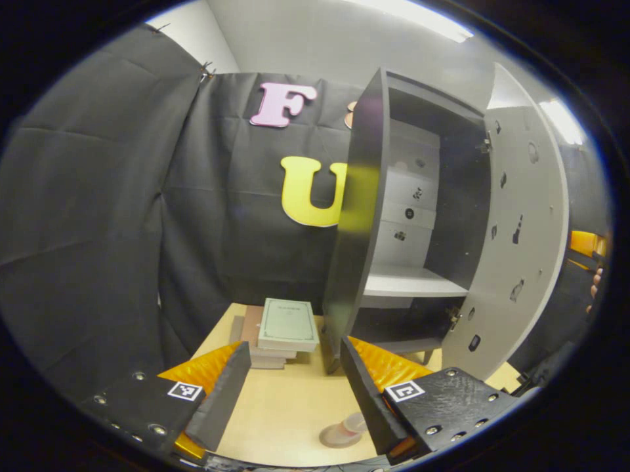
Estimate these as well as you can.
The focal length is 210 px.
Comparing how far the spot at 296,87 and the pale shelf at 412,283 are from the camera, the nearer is the pale shelf at 412,283.
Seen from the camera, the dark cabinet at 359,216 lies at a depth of 52.8 cm.
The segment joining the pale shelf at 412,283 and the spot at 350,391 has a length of 41.3 cm.
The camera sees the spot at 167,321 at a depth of 80.4 cm.
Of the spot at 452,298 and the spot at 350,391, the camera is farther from the spot at 452,298.
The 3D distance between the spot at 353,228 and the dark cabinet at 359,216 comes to 5.0 cm.
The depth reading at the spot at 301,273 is 92.8 cm.
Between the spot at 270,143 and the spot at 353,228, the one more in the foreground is the spot at 353,228.
